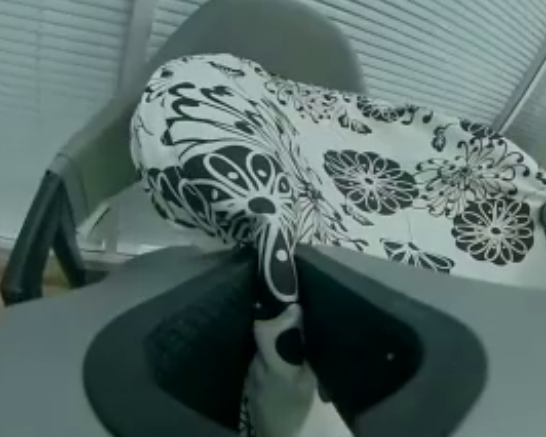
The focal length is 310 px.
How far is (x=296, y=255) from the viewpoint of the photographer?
0.347ft

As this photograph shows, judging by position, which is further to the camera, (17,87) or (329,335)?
(17,87)

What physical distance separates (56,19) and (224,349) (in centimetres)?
52.9

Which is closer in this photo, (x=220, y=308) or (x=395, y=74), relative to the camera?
(x=220, y=308)

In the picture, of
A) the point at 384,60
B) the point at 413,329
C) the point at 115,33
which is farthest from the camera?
the point at 384,60

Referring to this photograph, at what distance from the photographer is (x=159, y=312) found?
7.4 centimetres

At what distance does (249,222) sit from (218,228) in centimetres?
1.3

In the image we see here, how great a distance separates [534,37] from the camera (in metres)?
0.629

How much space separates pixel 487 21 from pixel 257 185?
806mm

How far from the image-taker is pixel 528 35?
618 mm

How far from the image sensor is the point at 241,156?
0.356 ft

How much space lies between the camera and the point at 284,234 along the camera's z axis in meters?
0.104

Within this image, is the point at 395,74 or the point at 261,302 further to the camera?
the point at 395,74

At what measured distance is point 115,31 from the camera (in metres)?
0.393

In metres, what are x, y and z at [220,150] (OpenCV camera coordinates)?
(-0.019, -0.023, 0.107)

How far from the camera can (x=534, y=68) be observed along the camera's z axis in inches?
27.71

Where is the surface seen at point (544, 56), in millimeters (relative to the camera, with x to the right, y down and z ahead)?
(835, -405, 668)

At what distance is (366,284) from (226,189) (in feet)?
0.171

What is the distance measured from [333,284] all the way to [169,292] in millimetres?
44

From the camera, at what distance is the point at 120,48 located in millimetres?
417

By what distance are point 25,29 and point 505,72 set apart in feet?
3.766

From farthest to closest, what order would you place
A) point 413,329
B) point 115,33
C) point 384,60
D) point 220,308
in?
point 384,60 → point 115,33 → point 220,308 → point 413,329

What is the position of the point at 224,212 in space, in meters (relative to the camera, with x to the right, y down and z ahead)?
(-0.016, -0.002, 0.106)
